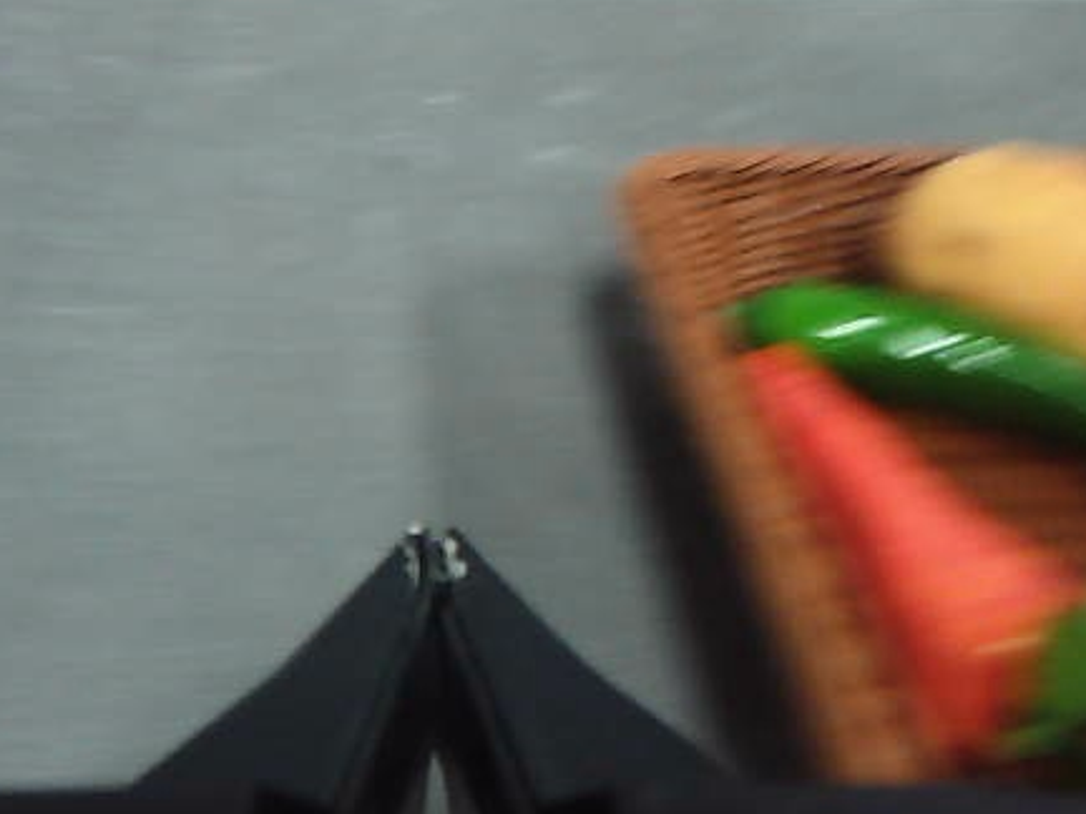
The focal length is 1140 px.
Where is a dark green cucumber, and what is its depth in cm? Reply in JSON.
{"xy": [969, 368], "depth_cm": 32.4}
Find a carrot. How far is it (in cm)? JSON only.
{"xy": [906, 538], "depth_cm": 25.5}
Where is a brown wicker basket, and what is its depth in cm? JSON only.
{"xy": [740, 466], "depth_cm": 25.0}
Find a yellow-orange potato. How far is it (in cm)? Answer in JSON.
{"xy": [1057, 247], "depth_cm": 32.4}
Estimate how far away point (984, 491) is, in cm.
31.3
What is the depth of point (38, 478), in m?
0.321
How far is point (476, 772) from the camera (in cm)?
9.7
